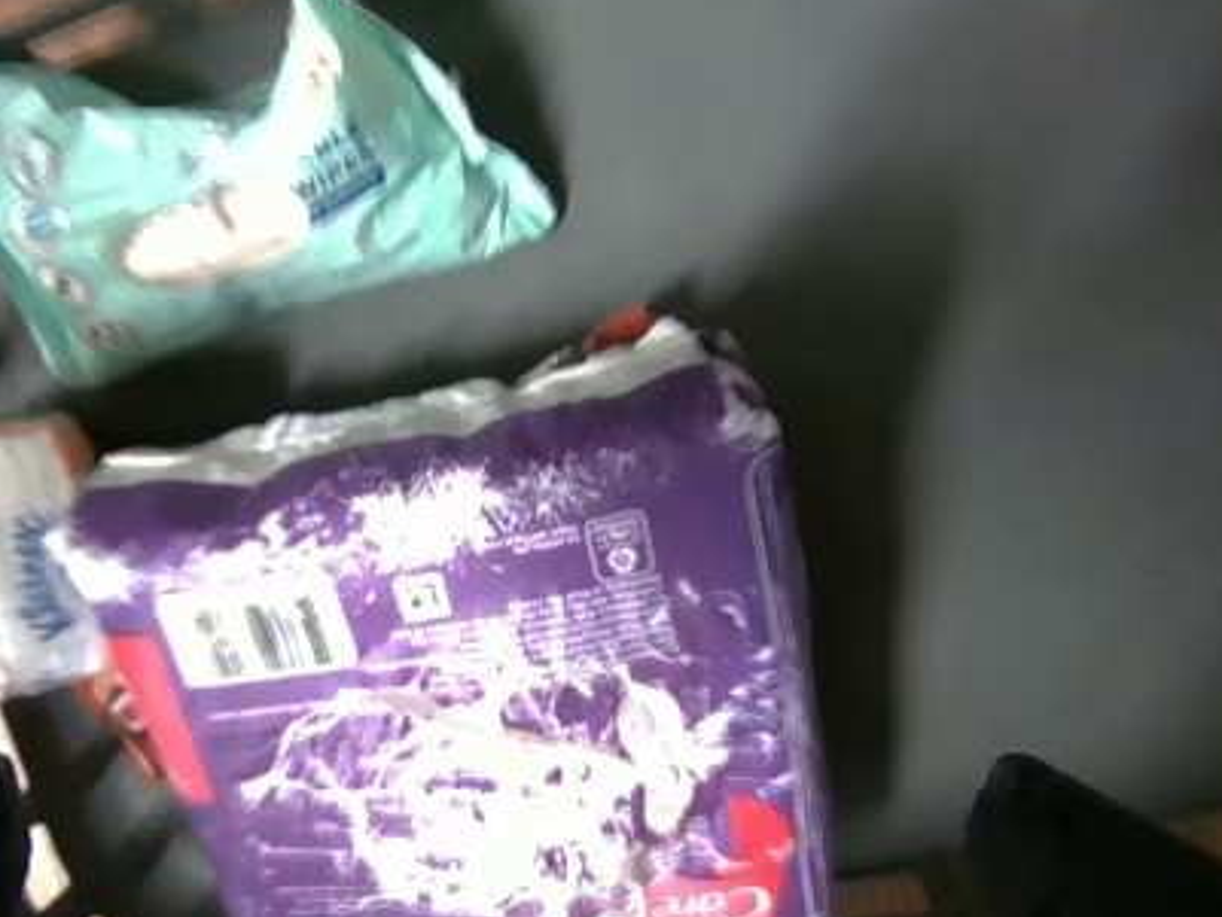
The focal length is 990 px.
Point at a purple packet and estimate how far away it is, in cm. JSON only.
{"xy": [446, 595], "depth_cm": 16.7}
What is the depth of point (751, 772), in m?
0.177
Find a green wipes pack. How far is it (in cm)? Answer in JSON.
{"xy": [169, 220], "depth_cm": 20.4}
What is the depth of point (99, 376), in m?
0.244
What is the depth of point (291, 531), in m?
0.170
